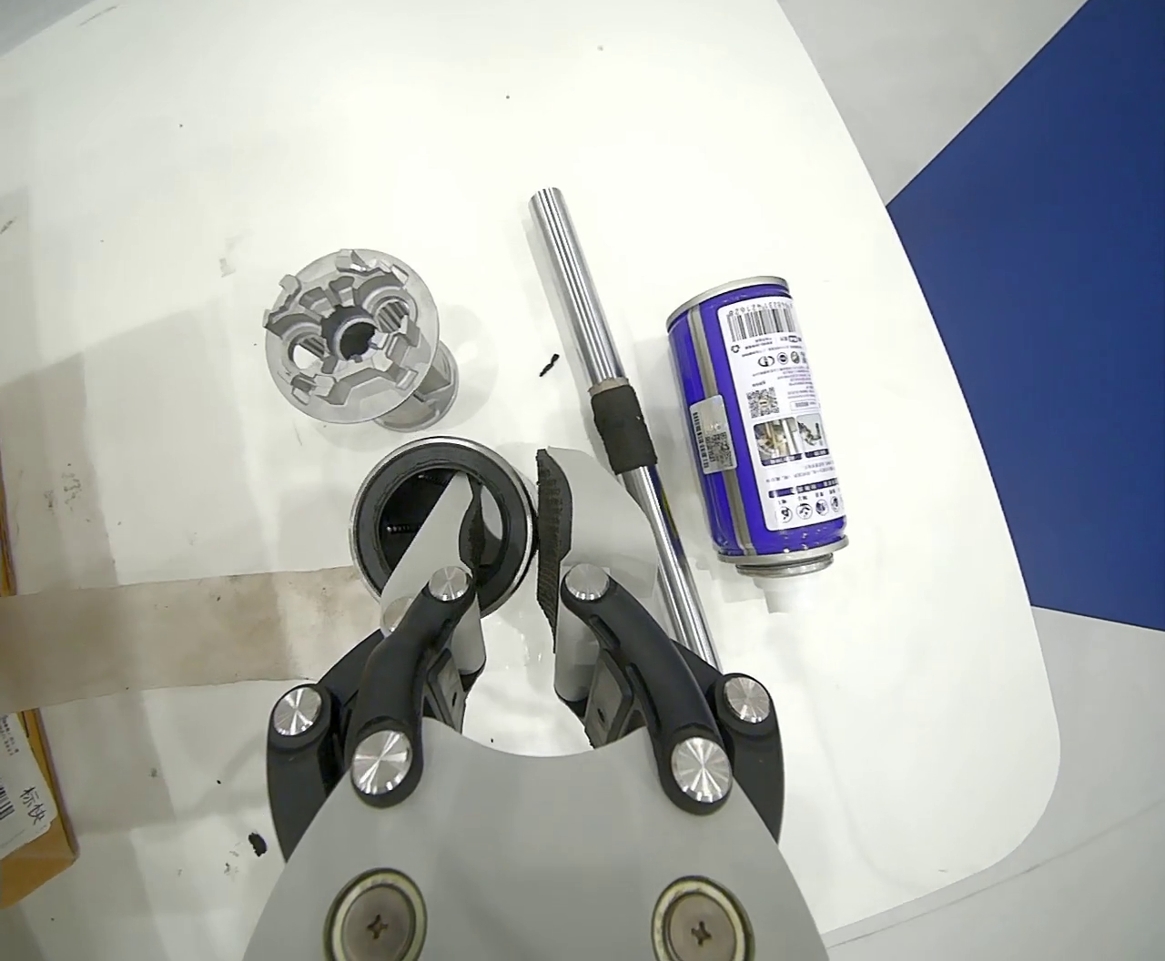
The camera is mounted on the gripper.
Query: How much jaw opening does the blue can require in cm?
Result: 4.3 cm
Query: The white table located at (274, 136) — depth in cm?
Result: 20.4 cm
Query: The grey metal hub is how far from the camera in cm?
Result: 14.7 cm
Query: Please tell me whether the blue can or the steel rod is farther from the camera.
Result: The steel rod
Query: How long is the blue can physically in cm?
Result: 9.6 cm
